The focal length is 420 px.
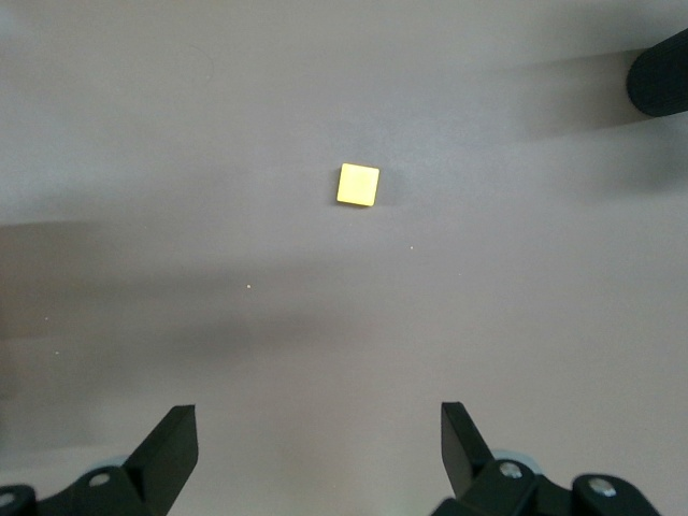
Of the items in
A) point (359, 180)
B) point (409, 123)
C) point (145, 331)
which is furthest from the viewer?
point (145, 331)

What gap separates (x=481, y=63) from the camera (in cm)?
56.8

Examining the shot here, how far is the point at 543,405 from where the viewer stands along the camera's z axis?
0.639 meters

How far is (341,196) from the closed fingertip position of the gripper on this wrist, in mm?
413

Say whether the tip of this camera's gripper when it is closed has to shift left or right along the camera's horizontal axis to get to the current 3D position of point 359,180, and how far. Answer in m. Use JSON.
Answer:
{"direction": "right", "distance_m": 0.028}

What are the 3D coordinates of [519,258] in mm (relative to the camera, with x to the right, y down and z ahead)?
(253, -2, 606)

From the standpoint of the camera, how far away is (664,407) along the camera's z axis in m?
0.638

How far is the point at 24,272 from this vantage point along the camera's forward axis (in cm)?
61.4

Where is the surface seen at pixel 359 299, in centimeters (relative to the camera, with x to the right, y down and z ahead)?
(1.9, 5.9, 61.7)

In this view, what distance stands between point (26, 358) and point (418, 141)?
676mm

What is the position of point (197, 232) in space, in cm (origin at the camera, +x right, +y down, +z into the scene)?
(-21.7, -3.9, 60.4)

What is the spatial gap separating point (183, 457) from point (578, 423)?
0.681 m

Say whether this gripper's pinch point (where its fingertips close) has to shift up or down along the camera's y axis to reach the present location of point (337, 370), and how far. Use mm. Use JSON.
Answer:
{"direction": "down", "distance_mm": 109}

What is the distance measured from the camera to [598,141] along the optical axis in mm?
581

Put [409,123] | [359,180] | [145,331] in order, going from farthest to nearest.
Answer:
[145,331] > [409,123] > [359,180]

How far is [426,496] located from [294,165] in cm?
55.7

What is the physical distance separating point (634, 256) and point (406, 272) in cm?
33.5

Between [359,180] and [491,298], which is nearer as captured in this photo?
[359,180]

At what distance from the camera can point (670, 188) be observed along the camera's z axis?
1.934ft

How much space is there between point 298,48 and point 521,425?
2.127 ft

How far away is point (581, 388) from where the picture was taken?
0.635 metres

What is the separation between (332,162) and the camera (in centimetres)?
58.9

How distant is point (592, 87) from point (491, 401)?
0.477 metres

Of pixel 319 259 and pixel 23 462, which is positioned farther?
pixel 23 462

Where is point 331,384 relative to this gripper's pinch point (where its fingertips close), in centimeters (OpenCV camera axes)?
(-1.2, 13.1, 47.2)

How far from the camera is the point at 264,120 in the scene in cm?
58.1
